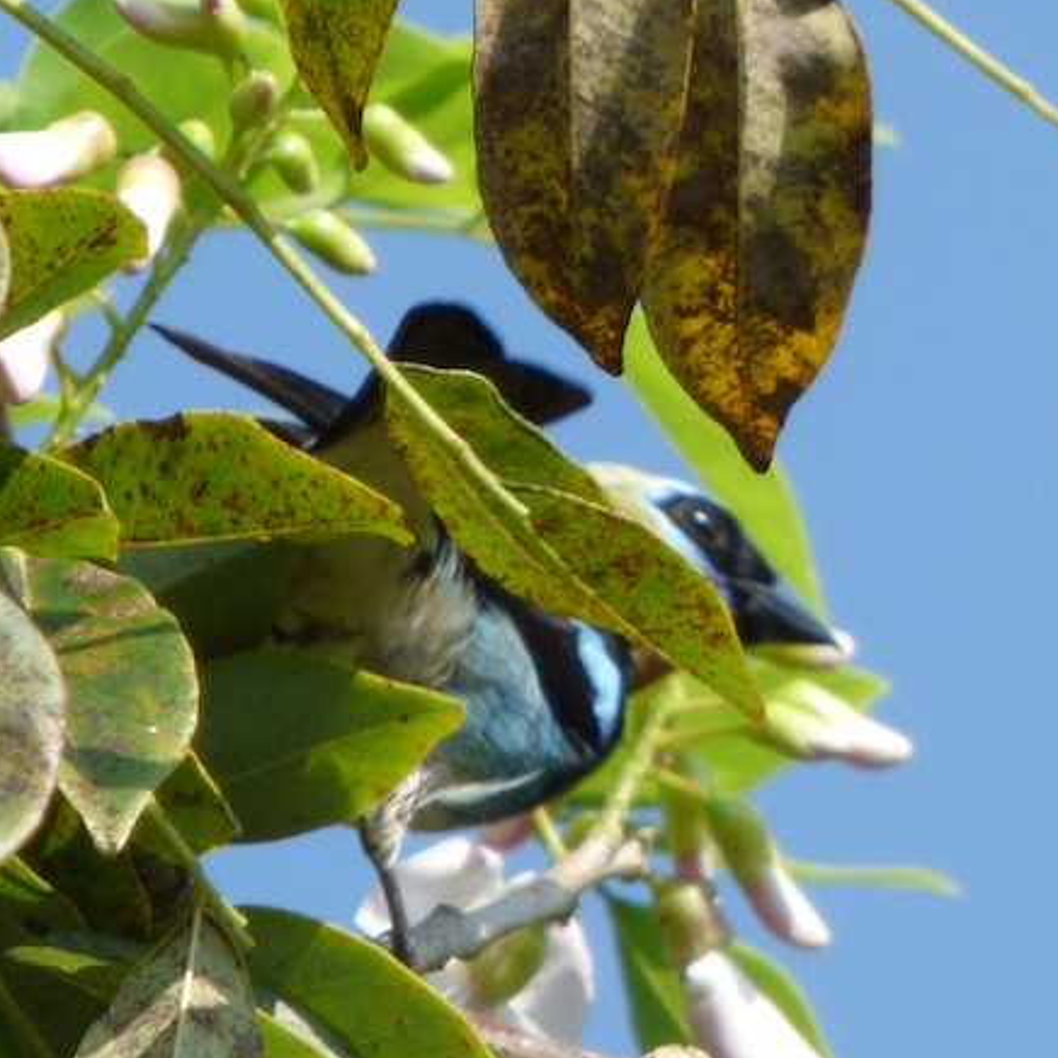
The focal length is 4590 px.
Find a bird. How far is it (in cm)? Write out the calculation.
Pixel: (479, 617)
Opposite edges: (175, 326), (612, 753)
Apparent size = sqrt((612 - 175)**2 + (753 - 326)**2) = 611 px
Real size ~ 8.5 cm
Distance from the camera = focal length * real size / apparent size = 4590 * 8.5 / 611 = 63.9 cm
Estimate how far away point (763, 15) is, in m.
0.33
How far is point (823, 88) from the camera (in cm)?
33.2
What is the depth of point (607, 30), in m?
0.33
